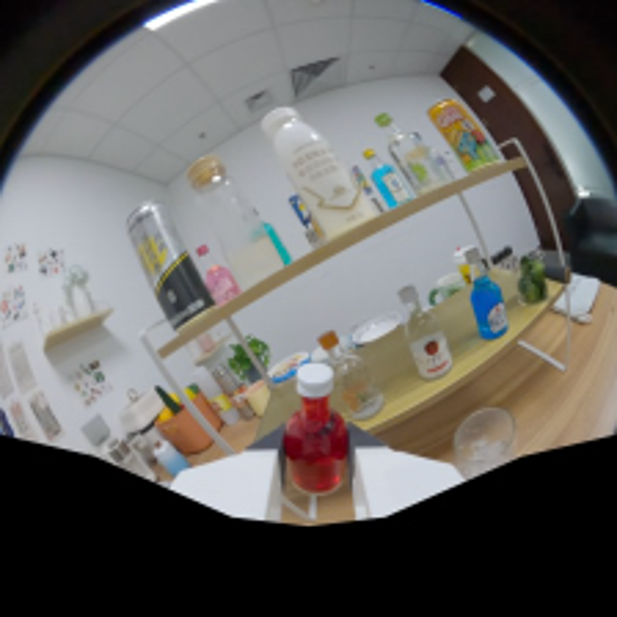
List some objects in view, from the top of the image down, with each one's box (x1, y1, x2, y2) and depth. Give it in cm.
1. white plastic bottle: [262, 107, 380, 242]; 17.8 cm
2. clear glass bottle: [375, 113, 443, 196]; 17.0 cm
3. two-tier wooden rack: [140, 140, 570, 454]; 22.4 cm
4. blue liquid bottle: [364, 149, 413, 209]; 27.2 cm
5. clear glass bottle: [187, 154, 284, 289]; 19.8 cm
6. black beverage can: [127, 201, 215, 328]; 20.3 cm
7. pink bottle: [198, 245, 242, 306]; 31.9 cm
8. blue liquid bottle: [466, 248, 510, 339]; 19.6 cm
9. clear glass bottle: [399, 286, 452, 380]; 20.6 cm
10. clear glass bottle: [317, 331, 383, 421]; 21.5 cm
11. terracotta pot: [154, 394, 223, 454]; 58.8 cm

